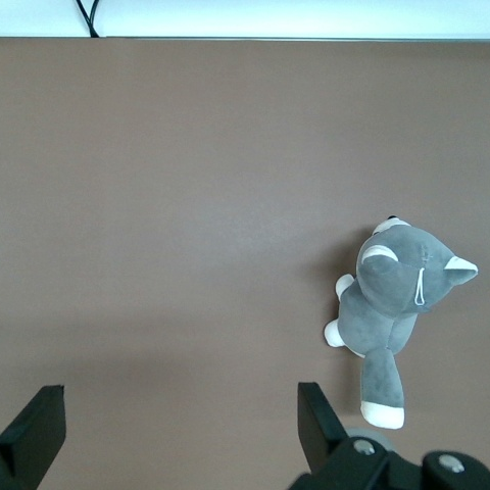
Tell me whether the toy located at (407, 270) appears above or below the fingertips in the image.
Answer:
The toy located at (407, 270) appears above the fingertips in the image.
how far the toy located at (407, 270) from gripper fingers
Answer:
Close to 15.5in.
